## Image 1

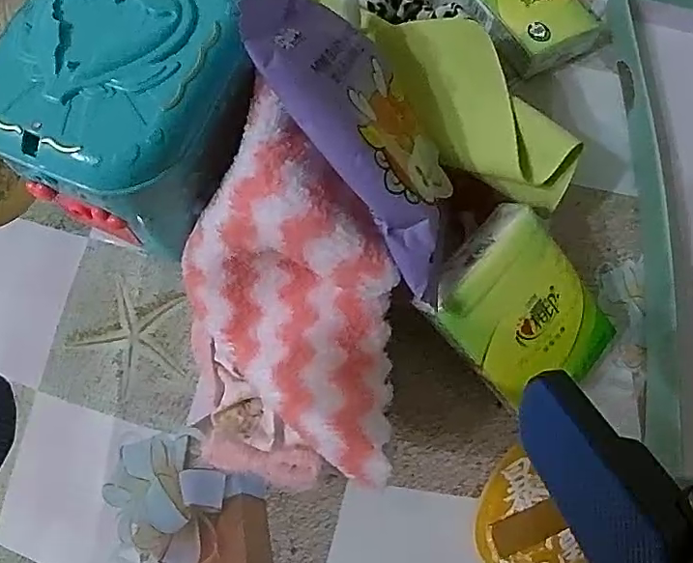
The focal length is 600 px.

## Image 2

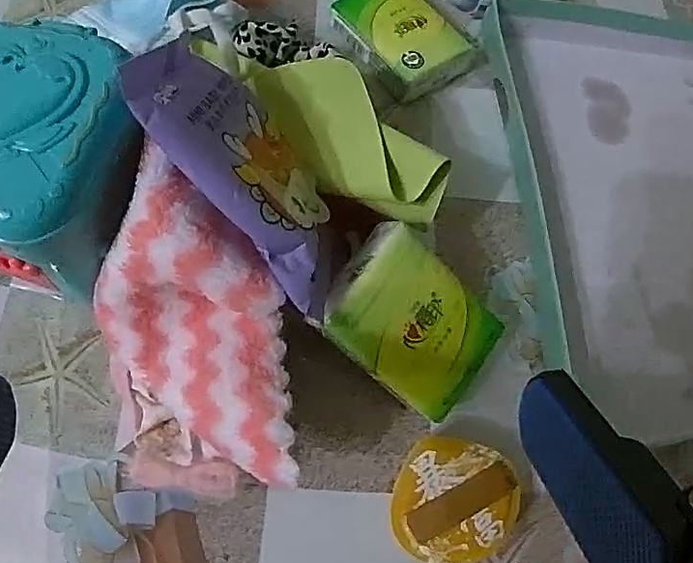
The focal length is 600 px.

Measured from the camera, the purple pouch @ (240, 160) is 17.5cm away.
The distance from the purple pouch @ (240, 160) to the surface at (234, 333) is 6.1cm.
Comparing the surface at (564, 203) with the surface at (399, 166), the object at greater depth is the surface at (564, 203).
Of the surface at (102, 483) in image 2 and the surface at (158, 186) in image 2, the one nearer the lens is the surface at (158, 186) in image 2.
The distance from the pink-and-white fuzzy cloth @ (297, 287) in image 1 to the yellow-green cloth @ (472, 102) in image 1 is 8.5cm.
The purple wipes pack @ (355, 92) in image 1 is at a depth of 15.7cm.
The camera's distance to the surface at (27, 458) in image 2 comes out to 20.9cm.
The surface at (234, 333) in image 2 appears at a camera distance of 20.2cm.
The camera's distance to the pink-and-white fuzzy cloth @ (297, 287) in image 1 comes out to 18.8cm.
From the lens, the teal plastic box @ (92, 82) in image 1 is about 15.0cm away.
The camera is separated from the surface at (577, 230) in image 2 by 27.4cm.
